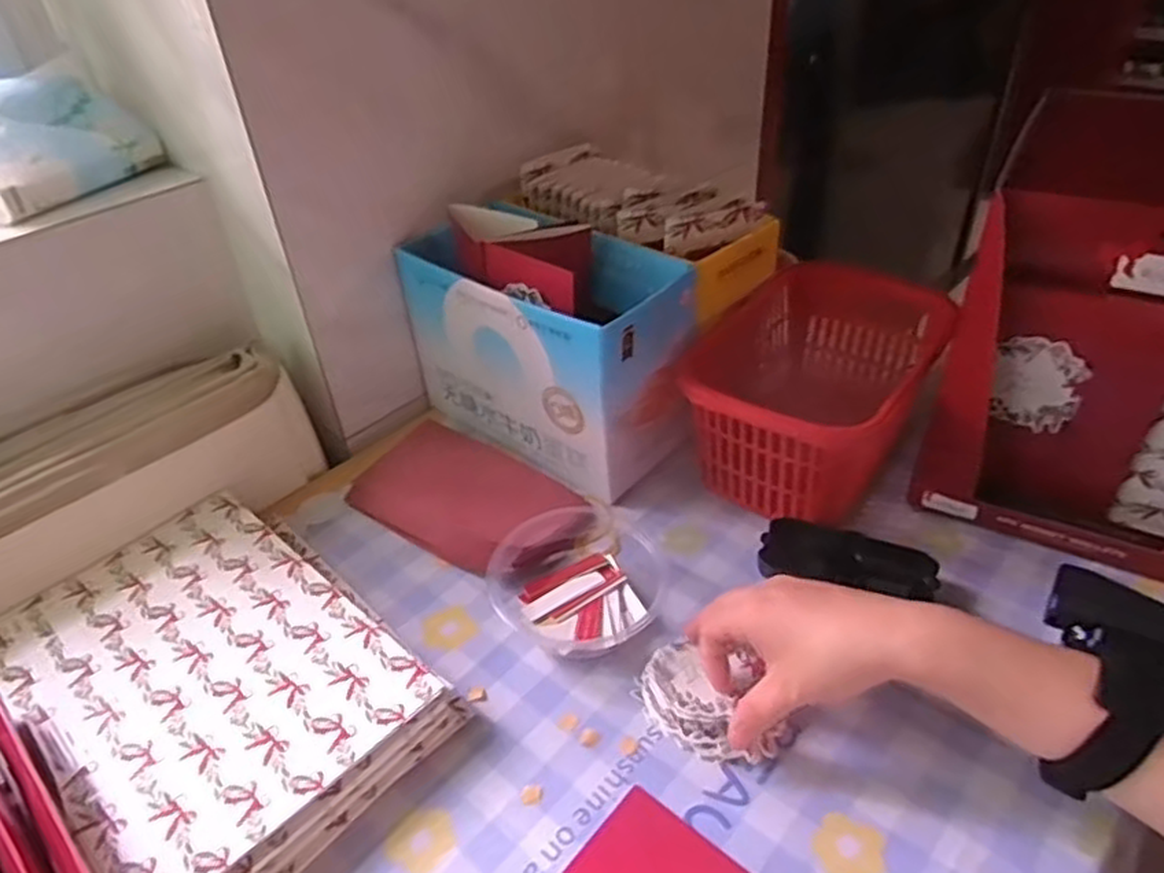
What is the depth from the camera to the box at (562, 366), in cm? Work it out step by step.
Opposite edges: (397, 276), (696, 276)
Physical size across the line of sight ≈ 24.4 cm
Apparent size = 696 − 397 = 299 px
Focal length ≈ 780 px
Depth = focal length × physical size ÷ apparent size = 780 × 24.4 ÷ 299 = 63.7 cm
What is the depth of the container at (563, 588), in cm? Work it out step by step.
Opposite edges: (486, 578), (662, 578)
Physical size across the line of sight ≈ 11.9 cm
Apparent size = 662 − 486 = 176 px
Depth = focal length × physical size ÷ apparent size = 780 × 11.9 ÷ 176 = 52.7 cm
